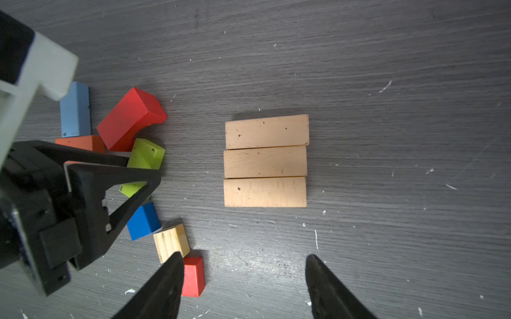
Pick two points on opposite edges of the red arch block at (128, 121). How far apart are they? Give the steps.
True size ≈ 6.6 cm
Edges: (104, 143), (155, 98)
Apparent size = √((155 − 104)² + (143 − 98)²) = 68 px
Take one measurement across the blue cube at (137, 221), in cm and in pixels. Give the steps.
True size ≈ 3.2 cm
Edges: (127, 226), (156, 215)
Apparent size = √((156 − 127)² + (226 − 215)²) = 31 px
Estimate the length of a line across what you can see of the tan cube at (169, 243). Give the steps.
True size ≈ 3.3 cm
Edges: (156, 247), (187, 238)
Apparent size = √((187 − 156)² + (247 − 238)²) = 32 px
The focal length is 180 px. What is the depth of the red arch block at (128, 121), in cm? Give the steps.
Distance from the camera = focal length × true size / apparent size = 180 × 6.6 / 68 = 17.5 cm
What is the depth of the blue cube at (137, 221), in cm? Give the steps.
Distance from the camera = focal length × true size / apparent size = 180 × 3.2 / 31 = 18.6 cm
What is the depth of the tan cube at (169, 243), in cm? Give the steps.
Distance from the camera = focal length × true size / apparent size = 180 × 3.3 / 32 = 18.6 cm
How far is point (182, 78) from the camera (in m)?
0.191
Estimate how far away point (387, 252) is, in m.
0.149
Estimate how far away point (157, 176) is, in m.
0.176
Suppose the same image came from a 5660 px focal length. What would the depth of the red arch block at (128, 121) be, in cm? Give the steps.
Distance from the camera = focal length × true size / apparent size = 5660 × 6.6 / 68 = 549.4 cm
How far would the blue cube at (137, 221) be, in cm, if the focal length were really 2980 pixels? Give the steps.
Distance from the camera = focal length × true size / apparent size = 2980 × 3.2 / 31 = 307.6 cm
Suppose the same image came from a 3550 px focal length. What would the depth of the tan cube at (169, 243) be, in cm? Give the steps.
Distance from the camera = focal length × true size / apparent size = 3550 × 3.3 / 32 = 366.1 cm
